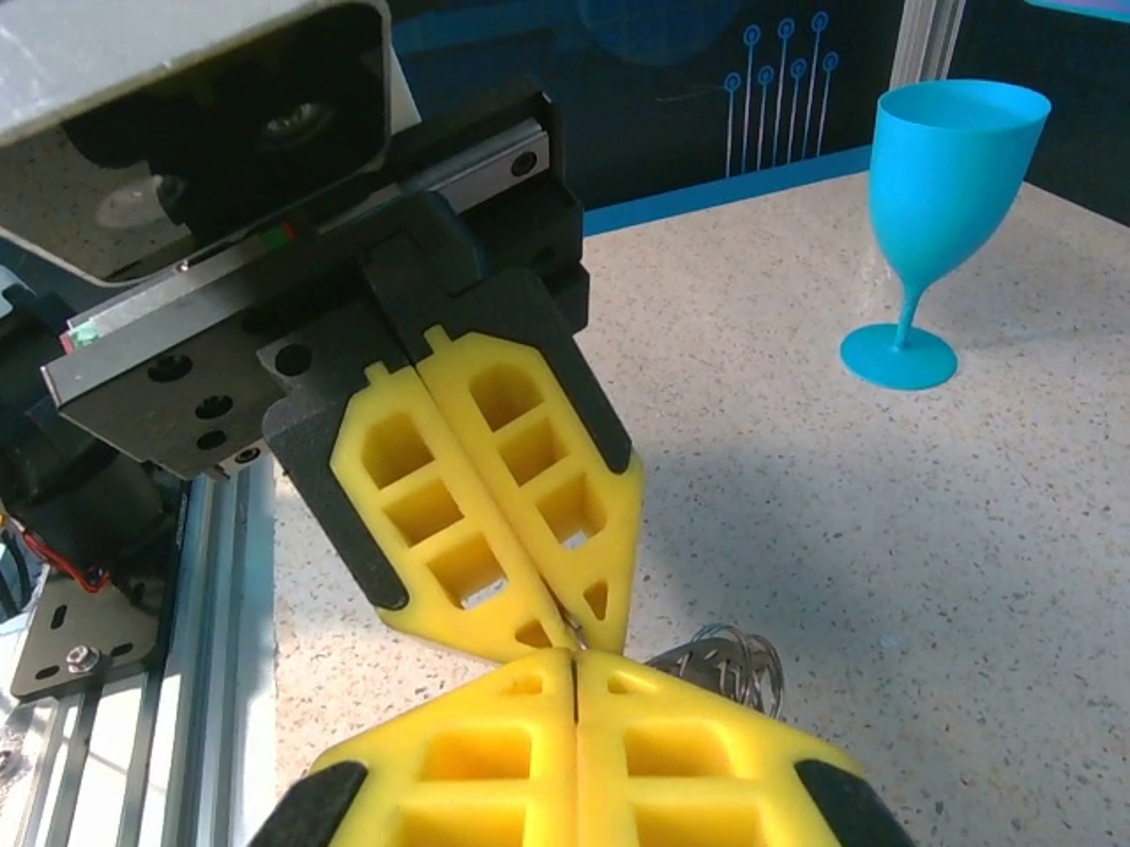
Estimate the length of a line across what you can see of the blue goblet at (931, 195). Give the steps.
Physical span ≈ 18.3 cm
Endpoints: (865, 380), (974, 80)
Span in the image = √((974 - 865)² + (380 - 80)²) = 319 px
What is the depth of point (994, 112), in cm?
37.8
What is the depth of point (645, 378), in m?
0.48
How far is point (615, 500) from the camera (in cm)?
11.8
